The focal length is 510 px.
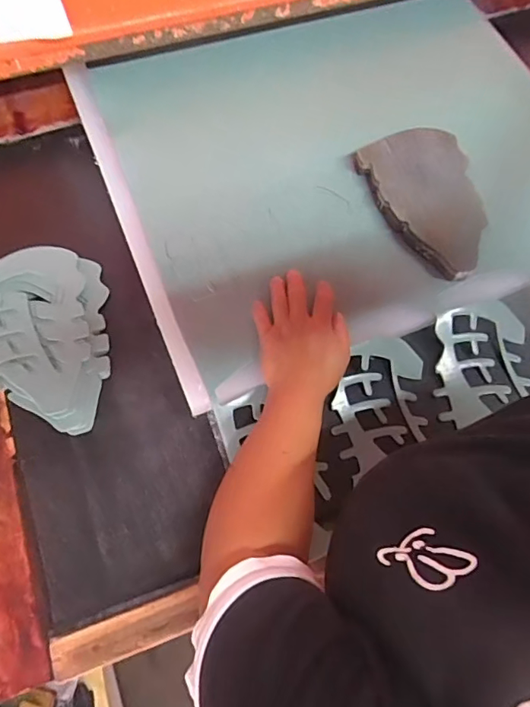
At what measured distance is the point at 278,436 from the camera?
41.5 cm

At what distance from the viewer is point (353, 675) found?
173 mm

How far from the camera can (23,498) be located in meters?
0.492

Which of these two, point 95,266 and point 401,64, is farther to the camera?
point 401,64

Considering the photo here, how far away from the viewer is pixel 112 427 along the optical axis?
519 mm

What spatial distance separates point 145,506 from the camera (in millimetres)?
483

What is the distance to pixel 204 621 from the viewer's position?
27.5cm

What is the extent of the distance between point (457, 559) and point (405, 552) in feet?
0.082

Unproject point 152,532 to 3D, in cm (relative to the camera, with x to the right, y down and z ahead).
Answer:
(-10.6, 16.9, 47.5)

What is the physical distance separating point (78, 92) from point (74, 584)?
581 mm

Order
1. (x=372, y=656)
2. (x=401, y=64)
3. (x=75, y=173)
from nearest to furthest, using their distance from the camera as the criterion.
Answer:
(x=372, y=656), (x=75, y=173), (x=401, y=64)

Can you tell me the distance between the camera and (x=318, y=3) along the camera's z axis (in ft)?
2.189

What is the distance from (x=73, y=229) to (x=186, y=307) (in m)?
0.183

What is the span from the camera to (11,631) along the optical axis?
1.472ft

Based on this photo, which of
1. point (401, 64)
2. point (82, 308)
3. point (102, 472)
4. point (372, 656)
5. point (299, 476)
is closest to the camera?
point (372, 656)

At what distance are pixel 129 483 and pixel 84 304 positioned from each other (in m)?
0.204

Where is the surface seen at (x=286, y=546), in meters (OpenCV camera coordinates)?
(0.014, 0.127, 0.332)

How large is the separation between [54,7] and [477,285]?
557mm

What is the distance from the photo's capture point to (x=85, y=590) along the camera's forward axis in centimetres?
45.7

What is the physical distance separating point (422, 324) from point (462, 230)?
11.4 centimetres

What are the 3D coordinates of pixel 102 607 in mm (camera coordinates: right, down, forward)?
(-146, 228, 450)

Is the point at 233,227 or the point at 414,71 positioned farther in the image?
the point at 414,71

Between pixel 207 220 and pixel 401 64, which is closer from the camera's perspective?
pixel 207 220
